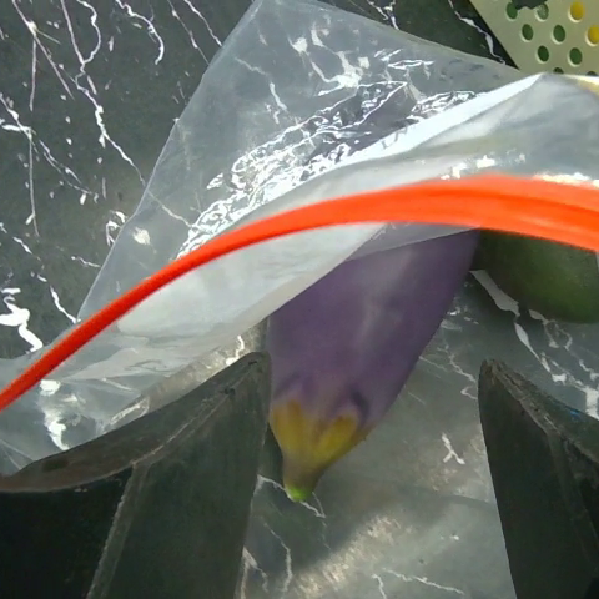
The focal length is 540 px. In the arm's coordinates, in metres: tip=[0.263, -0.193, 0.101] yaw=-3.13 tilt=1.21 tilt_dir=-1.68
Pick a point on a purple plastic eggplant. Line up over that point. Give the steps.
Purple plastic eggplant: pixel (348, 336)
Spot straight below the gripper: (344, 388)
Gap right in the image ≈ -0.001 m
Gap up in the image ≈ 0.017 m
Image right, in the arm's axes = (cos(yaw), sin(yaw)) = (cos(-3.13), sin(-3.13)) = (-1.000, -0.012)
Image up, in the arm's axes = (-sin(yaw), cos(yaw)) = (0.012, -1.000)
Move = gap right × image right + gap up × image up = -0.001 × (-1.000, -0.012) + 0.017 × (0.012, -1.000) = (0.001, -0.017) m
New position = tip + move = (0.263, -0.193) + (0.001, -0.017) = (0.264, -0.210) m
Distance to move = √(0.001² + (-0.017)²) = 0.017 m
Already lined up (within 0.02 m)? 0.017 < 0.02, so yes
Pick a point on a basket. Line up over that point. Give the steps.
Basket: pixel (594, 36)
Spot straight below the gripper: (344, 388)
Gap right in the image ≈ 0.123 m
Gap up in the image ≈ 0.181 m
Image right, in the arm's axes = (cos(yaw), sin(yaw)) = (cos(-3.13), sin(-3.13)) = (-1.000, -0.012)
Image up, in the arm's axes = (-sin(yaw), cos(yaw)) = (0.012, -1.000)
Move = gap right × image right + gap up × image up = 0.123 × (-1.000, -0.012) + 0.181 × (0.012, -1.000) = (-0.121, -0.182) m
New position = tip + move = (0.263, -0.193) + (-0.121, -0.182) = (0.142, -0.375) m
Distance to move = √((-0.121)² + (-0.182)²) = 0.219 m
Already lined up (within 0.02 m)? 0.219 ≥ 0.02, so no
